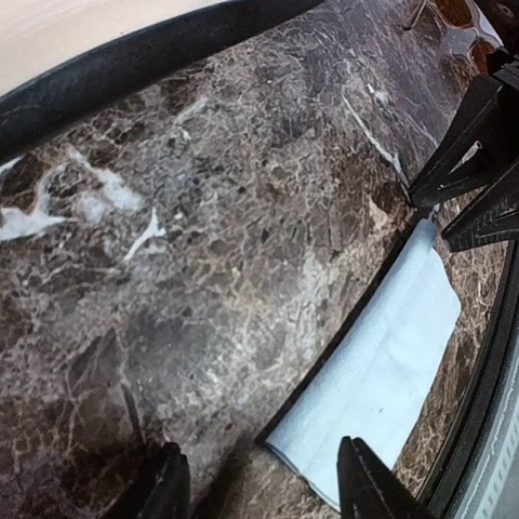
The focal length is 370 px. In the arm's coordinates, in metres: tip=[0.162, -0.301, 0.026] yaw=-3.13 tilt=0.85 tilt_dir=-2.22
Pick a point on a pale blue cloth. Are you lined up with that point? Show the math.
Pale blue cloth: pixel (369, 391)
Going straight down, the gripper lands at: (232, 444)
Offset right in the image ≈ 0.062 m
Offset up in the image ≈ 0.011 m
Image right, in the arm's axes = (cos(yaw), sin(yaw)) = (cos(-3.13), sin(-3.13)) = (-1.000, -0.012)
Image up, in the arm's axes = (-sin(yaw), cos(yaw)) = (0.012, -1.000)
Move = offset right * image right + offset up * image up = 0.062 * (-1.000, -0.012) + 0.011 * (0.012, -1.000) = (-0.062, -0.012) m
Target = tip + move = (0.162, -0.301) + (-0.062, -0.012) = (0.100, -0.313) m
Distance to move = sqrt((-0.062)^2 + (-0.012)^2) = 0.063 m
Lined up (within 0.02 m)? 0.063 >= 0.02, so no
